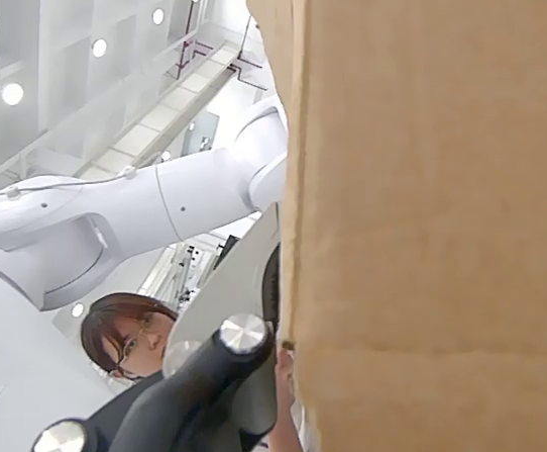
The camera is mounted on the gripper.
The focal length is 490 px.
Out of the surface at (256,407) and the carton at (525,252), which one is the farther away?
It's the surface at (256,407).
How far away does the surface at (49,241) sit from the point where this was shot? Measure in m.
Its depth is about 0.505m.
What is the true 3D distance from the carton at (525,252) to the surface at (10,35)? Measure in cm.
approx 594.1cm
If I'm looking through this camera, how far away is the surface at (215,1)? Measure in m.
I'd estimate 7.025m.
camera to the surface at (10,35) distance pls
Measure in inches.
It's roughly 195.0in from the lens.
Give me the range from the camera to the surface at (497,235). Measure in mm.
The camera is 62mm from the surface at (497,235).
